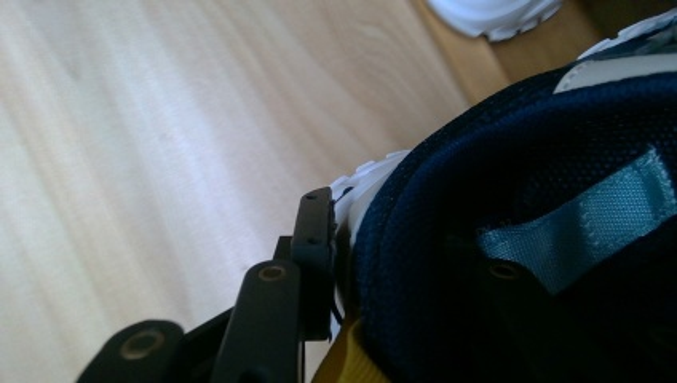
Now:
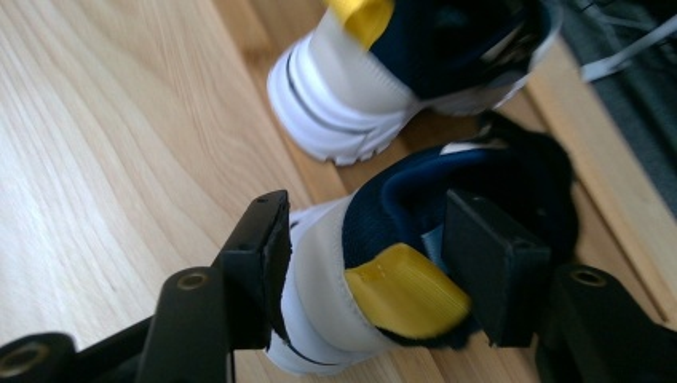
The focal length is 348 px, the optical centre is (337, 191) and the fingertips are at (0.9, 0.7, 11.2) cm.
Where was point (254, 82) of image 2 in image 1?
out of view
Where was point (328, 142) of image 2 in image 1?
[482, 15]
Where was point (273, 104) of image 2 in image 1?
out of view
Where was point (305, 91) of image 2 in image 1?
out of view
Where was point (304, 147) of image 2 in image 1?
[453, 24]
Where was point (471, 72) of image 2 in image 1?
out of view
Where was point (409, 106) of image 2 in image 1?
out of view
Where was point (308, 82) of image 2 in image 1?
out of view
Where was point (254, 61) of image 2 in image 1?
out of view
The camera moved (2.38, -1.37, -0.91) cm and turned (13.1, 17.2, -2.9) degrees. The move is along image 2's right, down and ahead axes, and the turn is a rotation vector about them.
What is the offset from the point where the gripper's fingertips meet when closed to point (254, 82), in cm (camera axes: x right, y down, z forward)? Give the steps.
Match in image 1: out of view, so can't triangulate
Estimated depth ≈ 22.4 cm
Right of the camera = (x - centre x) * depth / focal length = (254 - 337) * 22.4 / 348 = -5.3 cm
Down from the camera = (y - centre y) * depth / focal length = (82 - 191) * 22.4 / 348 = -7.0 cm
From the fingertips = (right, down, depth) - fingertips = (-5.3, -7.0, 22.4) - (0.9, 0.7, 11.2) = (-6.2, -7.7, 11.2) cm
Would closing now pinch that exact spot? no
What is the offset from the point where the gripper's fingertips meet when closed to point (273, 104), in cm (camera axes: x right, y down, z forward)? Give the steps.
Match in image 1: out of view, so can't triangulate
Estimated depth ≈ 19.7 cm
Right of the camera = (x - centre x) * depth / focal length = (273 - 337) * 19.7 / 348 = -3.6 cm
Down from the camera = (y - centre y) * depth / focal length = (104 - 191) * 19.7 / 348 = -4.9 cm
From the fingertips = (right, down, depth) - fingertips = (-3.6, -4.9, 19.7) - (0.9, 0.7, 11.2) = (-4.5, -5.6, 8.5) cm
Would closing now pinch that exact spot? no
